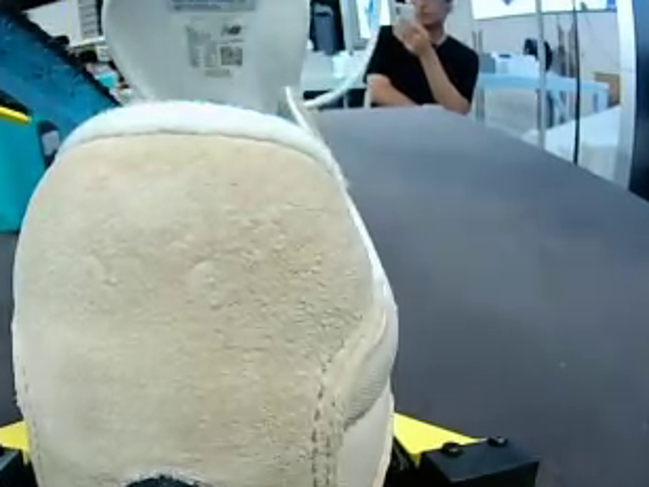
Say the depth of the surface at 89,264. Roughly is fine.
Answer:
6 cm
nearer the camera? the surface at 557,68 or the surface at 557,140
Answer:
The surface at 557,140
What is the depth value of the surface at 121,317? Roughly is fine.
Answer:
6 cm
